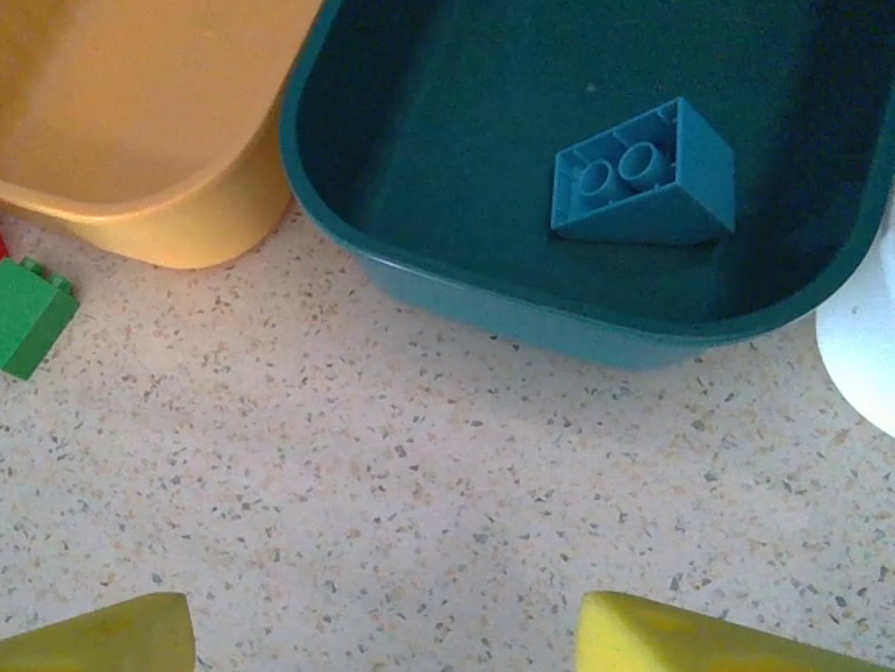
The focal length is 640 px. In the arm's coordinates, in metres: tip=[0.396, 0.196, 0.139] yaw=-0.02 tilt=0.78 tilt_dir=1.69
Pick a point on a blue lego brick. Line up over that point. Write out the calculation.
Blue lego brick: at (649, 182)
Going straight down, the gripper lands at: (432, 605)
Offset right in the image ~ 0.077 m
Offset up in the image ~ 0.131 m
Image right, in the arm's axes = (cos(yaw), sin(yaw)) = (cos(-0.02), sin(-0.02)) = (1.000, -0.020)
Image up, in the arm's axes = (-sin(yaw), cos(yaw)) = (0.020, 1.000)
Move = offset right * image right + offset up * image up = 0.077 * (1.000, -0.020) + 0.131 * (0.020, 1.000) = (0.080, 0.129) m
New position = tip + move = (0.396, 0.196) + (0.080, 0.129) = (0.476, 0.325) m
Distance to move = sqrt(0.080**2 + 0.129**2) = 0.152 m
Lined up to begin with (within 0.02 m)? 0.152 >= 0.02, so no
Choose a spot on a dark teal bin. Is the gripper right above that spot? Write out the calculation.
Dark teal bin: at (433, 102)
Going straight down, the gripper lands at: (432, 605)
Offset right in the image ~ 0.007 m
Offset up in the image ~ 0.192 m
Image right, in the arm's axes = (cos(yaw), sin(yaw)) = (cos(-0.02), sin(-0.02)) = (1.000, -0.020)
Image up, in the arm's axes = (-sin(yaw), cos(yaw)) = (0.020, 1.000)
Move = offset right * image right + offset up * image up = 0.007 * (1.000, -0.020) + 0.192 * (0.020, 1.000) = (0.011, 0.192) m
New position = tip + move = (0.396, 0.196) + (0.011, 0.192) = (0.407, 0.388) m
Distance to move = sqrt(0.011**2 + 0.192**2) = 0.192 m
Lined up (within 0.02 m)? 0.192 >= 0.02, so no
